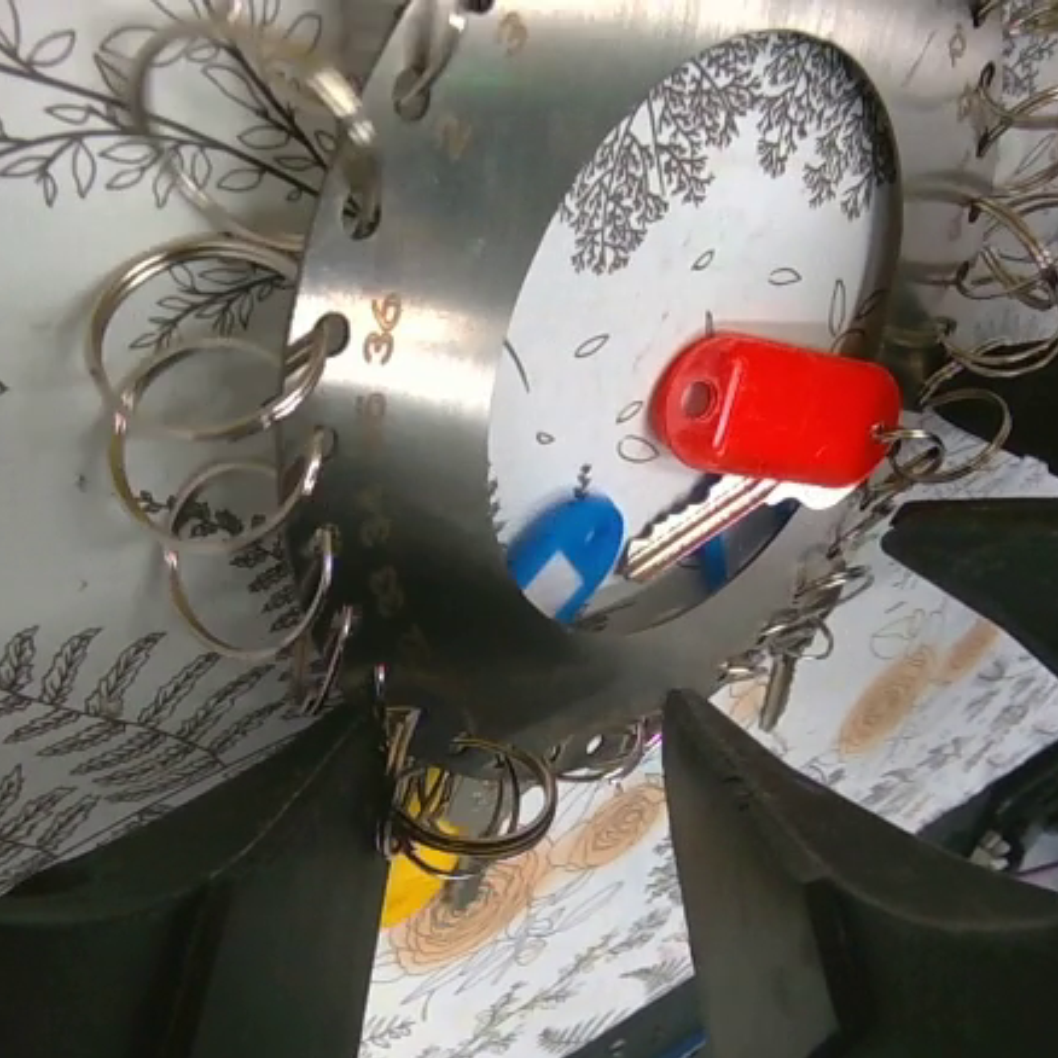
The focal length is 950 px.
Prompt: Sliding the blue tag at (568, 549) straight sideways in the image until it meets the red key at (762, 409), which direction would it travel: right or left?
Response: right

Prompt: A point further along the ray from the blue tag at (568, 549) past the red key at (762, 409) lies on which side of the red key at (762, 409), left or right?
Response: right

